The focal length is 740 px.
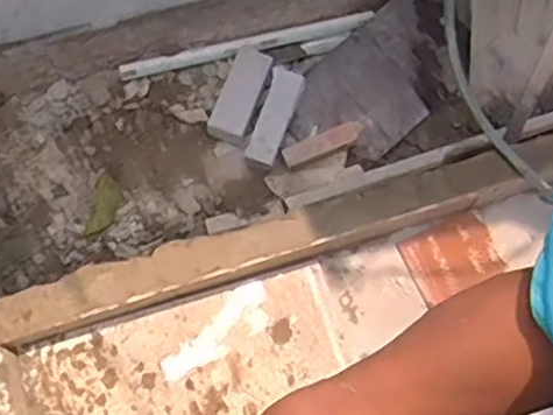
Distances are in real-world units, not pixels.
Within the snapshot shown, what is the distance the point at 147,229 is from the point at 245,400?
0.390m

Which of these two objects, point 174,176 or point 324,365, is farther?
point 174,176

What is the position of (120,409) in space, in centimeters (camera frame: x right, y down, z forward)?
(-27.4, 35.5, 130.5)

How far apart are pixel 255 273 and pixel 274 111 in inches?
13.11

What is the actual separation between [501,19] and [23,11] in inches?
35.83

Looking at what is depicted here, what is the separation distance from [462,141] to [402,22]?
0.280m

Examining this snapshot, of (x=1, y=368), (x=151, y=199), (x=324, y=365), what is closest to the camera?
(x=1, y=368)

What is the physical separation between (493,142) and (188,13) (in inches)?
25.51

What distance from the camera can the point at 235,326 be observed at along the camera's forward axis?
1342 millimetres

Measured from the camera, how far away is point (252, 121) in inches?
57.93

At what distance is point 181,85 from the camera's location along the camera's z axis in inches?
59.98

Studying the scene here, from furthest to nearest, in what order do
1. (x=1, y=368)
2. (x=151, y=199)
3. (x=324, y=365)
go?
(x=151, y=199) → (x=324, y=365) → (x=1, y=368)

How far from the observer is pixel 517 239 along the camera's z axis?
1.438 meters

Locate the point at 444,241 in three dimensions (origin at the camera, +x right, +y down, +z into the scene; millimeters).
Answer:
(315, 65, 1386)

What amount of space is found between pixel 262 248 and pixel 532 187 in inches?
20.24

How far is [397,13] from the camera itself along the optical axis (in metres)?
1.542

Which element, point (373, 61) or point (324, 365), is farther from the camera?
point (373, 61)

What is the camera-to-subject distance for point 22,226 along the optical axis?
142.3 centimetres

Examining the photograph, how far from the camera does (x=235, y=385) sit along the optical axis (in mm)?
1322

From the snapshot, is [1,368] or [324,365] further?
[324,365]

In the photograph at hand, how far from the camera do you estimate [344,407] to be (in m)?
0.486

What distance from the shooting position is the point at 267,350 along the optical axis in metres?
1.336

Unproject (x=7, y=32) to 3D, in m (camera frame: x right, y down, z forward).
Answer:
(-0.487, -0.317, 1.348)
